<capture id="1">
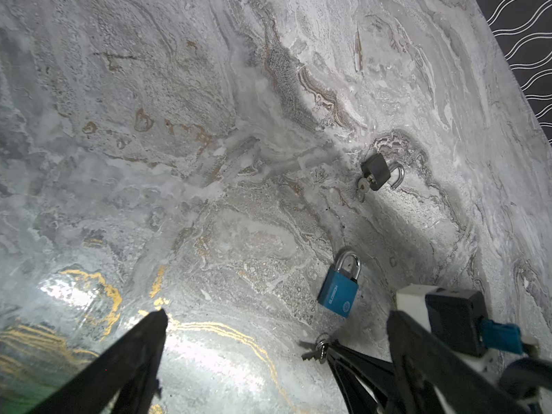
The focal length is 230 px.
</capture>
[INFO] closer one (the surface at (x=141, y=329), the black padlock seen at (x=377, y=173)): surface at (x=141, y=329)
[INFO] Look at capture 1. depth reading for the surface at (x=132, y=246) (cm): 17.4
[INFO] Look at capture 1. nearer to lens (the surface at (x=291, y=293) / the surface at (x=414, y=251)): surface at (x=291, y=293)
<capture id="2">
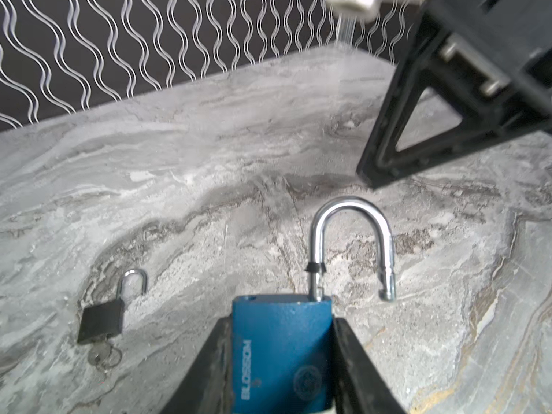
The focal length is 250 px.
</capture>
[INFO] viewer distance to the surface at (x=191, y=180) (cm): 35.4
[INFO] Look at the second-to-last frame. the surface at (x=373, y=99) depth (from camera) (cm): 27.8
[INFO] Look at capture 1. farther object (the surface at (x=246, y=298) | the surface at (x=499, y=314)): surface at (x=499, y=314)
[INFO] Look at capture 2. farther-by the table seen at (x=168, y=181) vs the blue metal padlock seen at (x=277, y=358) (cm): 26.5
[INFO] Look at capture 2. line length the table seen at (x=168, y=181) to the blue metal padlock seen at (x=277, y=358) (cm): 31.7
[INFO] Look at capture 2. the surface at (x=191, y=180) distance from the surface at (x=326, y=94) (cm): 33.9
